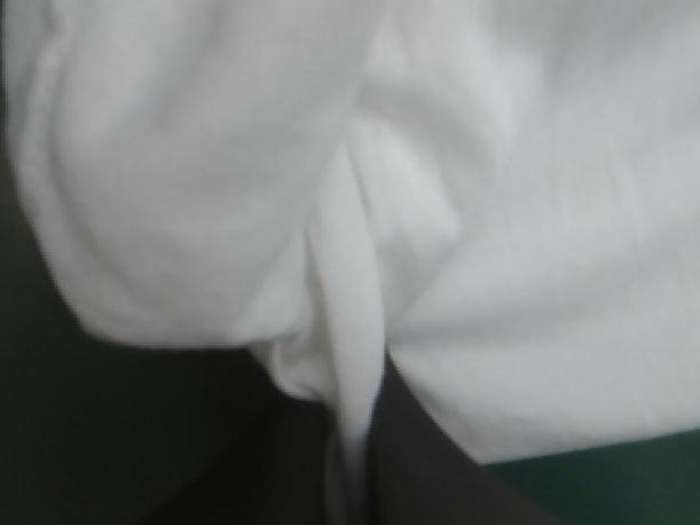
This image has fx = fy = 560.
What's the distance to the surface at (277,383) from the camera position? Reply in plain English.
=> Relative to the camera, the surface at (277,383) sits at a depth of 8.7 cm.
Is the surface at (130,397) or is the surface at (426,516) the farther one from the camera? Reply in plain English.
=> Comparing the surface at (426,516) and the surface at (130,397), the more distant object is the surface at (130,397).
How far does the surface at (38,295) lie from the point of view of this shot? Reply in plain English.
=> Looking through the camera, the surface at (38,295) is about 9.5 cm away.
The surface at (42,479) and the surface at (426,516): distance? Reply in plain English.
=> A string stretched from the surface at (42,479) to the surface at (426,516) would measure 8.4 cm.
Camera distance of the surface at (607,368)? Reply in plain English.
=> The z-distance from the camera to the surface at (607,368) is 10.5 cm.
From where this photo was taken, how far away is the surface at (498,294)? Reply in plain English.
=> The surface at (498,294) appears at a camera distance of 9.8 cm.
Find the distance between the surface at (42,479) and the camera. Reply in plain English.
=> The distance from the camera to the surface at (42,479) is 11.2 cm.
